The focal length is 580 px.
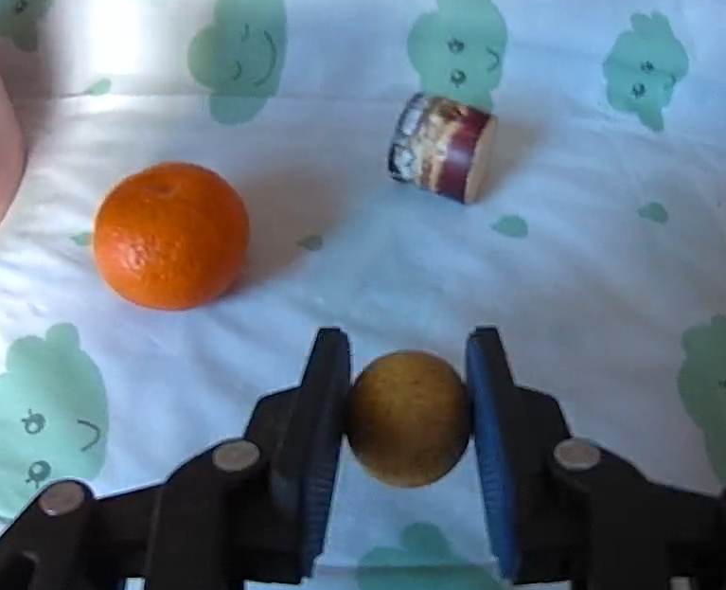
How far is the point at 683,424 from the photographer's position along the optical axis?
0.155 m

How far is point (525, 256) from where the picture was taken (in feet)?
0.637

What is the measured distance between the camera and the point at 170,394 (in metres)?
0.155

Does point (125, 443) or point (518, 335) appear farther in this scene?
point (518, 335)

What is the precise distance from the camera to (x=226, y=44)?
0.233m

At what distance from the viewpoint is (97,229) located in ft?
0.501

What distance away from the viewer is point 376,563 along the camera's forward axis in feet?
0.430

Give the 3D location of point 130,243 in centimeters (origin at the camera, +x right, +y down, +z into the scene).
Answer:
(-6.4, -1.2, 14.9)

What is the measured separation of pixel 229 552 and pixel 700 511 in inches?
2.57

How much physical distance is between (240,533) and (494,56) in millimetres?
225

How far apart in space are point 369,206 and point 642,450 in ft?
0.402

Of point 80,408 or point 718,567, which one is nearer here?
point 718,567

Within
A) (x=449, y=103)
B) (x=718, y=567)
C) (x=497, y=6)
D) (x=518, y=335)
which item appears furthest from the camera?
(x=497, y=6)

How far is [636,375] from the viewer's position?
6.53 inches

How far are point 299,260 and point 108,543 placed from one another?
12.5 cm

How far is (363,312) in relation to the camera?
0.177 metres

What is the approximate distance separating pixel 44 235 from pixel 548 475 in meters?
0.183

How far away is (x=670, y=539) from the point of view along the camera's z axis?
0.219 feet

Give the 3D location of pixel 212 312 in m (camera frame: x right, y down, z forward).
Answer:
(-0.046, 0.006, 0.172)

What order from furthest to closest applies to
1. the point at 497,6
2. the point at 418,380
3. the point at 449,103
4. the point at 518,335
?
1. the point at 497,6
2. the point at 449,103
3. the point at 518,335
4. the point at 418,380

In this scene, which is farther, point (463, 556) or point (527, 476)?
point (463, 556)

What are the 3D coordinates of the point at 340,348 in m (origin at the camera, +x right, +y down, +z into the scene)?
(-0.005, 0.011, 0.115)

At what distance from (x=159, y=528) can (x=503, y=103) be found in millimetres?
227
